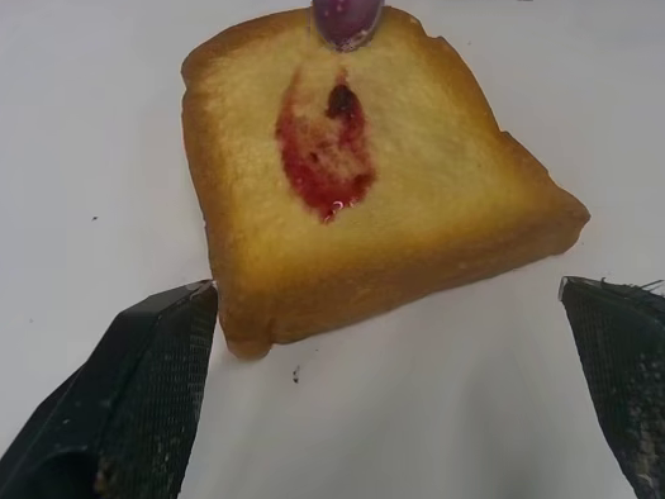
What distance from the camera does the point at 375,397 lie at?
0.449 ft

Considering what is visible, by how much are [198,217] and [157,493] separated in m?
0.116

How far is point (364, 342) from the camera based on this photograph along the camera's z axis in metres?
0.146

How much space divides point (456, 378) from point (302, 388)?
4.3 centimetres

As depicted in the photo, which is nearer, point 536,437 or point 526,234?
point 536,437

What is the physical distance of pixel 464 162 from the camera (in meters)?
0.159

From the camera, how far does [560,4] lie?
0.758ft

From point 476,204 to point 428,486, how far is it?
80mm

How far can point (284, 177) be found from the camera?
0.159 m

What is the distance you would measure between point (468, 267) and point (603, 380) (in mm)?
64

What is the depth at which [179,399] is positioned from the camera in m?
0.081

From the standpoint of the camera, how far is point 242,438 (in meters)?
0.133

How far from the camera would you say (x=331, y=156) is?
0.534 ft

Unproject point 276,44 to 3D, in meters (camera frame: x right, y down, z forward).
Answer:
(-0.022, -0.081, 0.197)

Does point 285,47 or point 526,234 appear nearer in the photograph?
point 526,234

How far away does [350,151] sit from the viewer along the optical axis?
0.538 feet

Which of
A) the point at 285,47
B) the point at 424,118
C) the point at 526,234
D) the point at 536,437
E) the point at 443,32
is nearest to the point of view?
the point at 536,437

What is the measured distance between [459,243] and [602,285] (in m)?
0.055

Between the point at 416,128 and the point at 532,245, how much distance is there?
5.5cm

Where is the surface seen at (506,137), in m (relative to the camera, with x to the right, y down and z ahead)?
(0.058, -0.037, 0.164)

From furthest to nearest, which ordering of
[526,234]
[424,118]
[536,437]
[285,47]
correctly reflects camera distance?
[285,47] > [424,118] > [526,234] > [536,437]

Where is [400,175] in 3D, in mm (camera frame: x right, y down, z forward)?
(22, -23, 157)

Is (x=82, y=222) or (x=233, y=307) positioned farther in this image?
(x=82, y=222)
